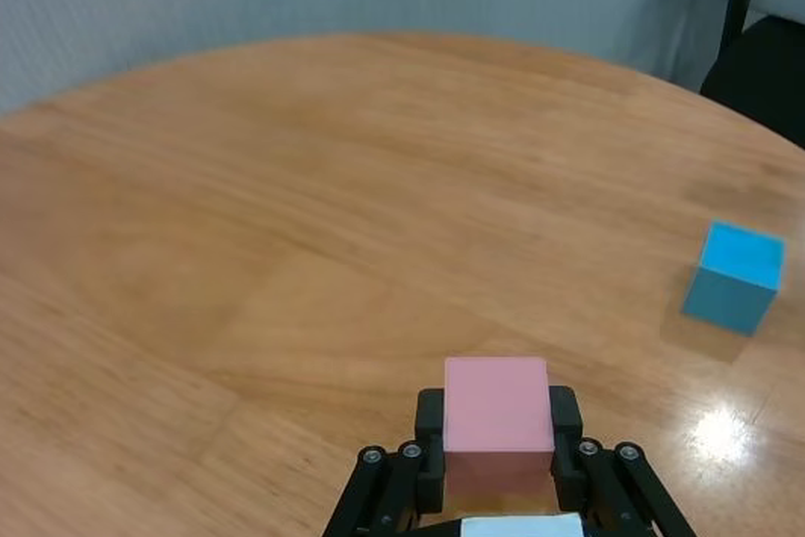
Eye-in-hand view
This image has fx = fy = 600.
Operator: Do you know how wide the pink block at (498, 428) is? Roughly is fine.
Robot: Probably around 3 cm.
Operator: Can I get the width of the blue block at (736, 282)? Roughly is fine.
Robot: 3 cm, roughly.
Operator: Tell me which of the blue block at (736, 282) and the pink block at (498, 428) sits nearer to the lens.
Robot: The pink block is closest.
